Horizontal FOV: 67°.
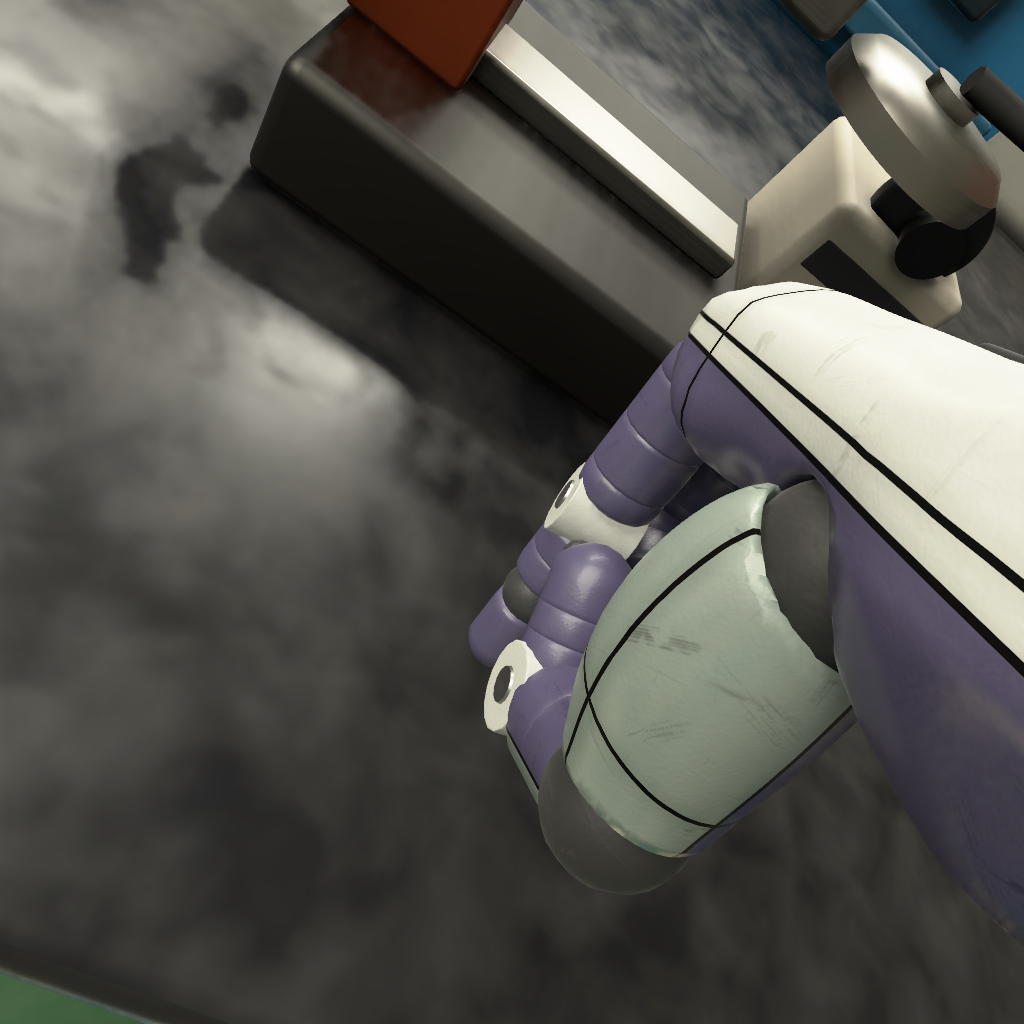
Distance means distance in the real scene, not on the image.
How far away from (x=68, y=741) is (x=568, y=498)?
16.1 cm

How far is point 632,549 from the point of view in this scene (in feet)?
0.48

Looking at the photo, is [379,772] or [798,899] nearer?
[379,772]

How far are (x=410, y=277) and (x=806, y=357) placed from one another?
29.4 cm

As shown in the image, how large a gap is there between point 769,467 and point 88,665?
207 millimetres

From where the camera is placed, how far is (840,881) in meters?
0.35

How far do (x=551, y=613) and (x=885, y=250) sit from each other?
0.38m

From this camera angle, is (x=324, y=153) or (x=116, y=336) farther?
(x=324, y=153)

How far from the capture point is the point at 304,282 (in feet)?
1.09

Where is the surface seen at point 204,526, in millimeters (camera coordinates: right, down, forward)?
(-103, 5, 260)

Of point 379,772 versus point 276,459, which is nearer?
point 379,772

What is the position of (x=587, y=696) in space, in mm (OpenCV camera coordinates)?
(9, 23, 96)

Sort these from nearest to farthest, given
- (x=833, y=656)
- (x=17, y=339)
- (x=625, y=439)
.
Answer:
1. (x=833, y=656)
2. (x=625, y=439)
3. (x=17, y=339)

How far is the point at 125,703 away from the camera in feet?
0.73

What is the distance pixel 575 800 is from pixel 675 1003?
23.1 cm

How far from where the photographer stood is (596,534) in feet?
0.48

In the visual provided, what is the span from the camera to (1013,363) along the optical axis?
8.0 centimetres

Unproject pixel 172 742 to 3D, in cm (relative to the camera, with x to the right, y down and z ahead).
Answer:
(-9.9, 6.7, 22.6)

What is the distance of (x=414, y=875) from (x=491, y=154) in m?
0.29

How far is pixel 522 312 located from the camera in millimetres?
359

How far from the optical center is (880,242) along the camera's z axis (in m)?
0.41

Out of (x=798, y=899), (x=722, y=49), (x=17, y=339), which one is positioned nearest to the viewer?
(x=17, y=339)

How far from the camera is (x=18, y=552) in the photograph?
0.740 ft
